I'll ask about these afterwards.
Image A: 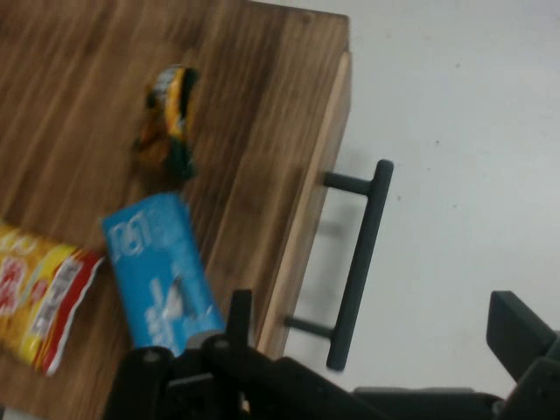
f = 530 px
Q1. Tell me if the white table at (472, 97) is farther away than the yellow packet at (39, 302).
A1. Yes.

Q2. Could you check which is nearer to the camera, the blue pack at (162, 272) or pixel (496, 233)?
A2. The blue pack at (162, 272).

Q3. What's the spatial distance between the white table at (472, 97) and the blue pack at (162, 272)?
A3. 37.0 cm.

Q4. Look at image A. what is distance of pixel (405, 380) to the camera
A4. 47.3 cm.

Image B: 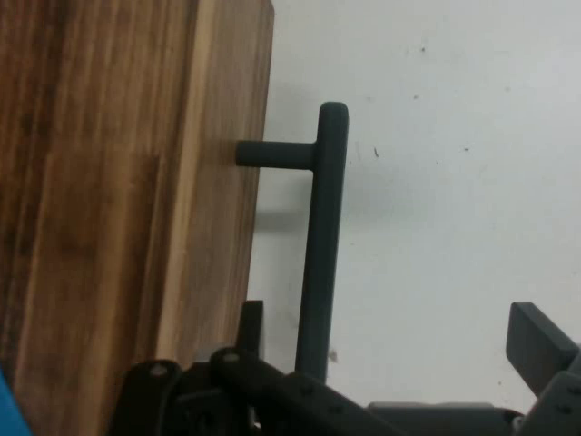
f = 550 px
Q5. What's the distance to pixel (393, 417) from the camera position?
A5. 10.8 cm.

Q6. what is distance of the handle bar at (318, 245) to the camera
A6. 26.2 cm.

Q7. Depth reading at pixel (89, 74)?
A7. 22.1 cm.

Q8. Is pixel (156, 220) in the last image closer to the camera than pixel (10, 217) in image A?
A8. Yes.

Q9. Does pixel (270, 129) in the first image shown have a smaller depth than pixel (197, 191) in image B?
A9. No.

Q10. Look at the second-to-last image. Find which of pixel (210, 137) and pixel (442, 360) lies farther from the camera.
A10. Pixel (442, 360).

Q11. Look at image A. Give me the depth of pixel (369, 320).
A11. 49.1 cm.

